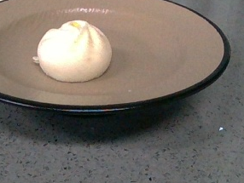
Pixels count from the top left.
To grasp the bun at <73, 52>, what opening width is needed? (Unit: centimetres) 5.5 cm
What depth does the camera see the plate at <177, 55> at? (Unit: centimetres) 28.3 cm
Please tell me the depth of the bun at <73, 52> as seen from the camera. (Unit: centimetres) 24.7 cm
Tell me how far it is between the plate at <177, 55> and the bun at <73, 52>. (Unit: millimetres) 92 mm
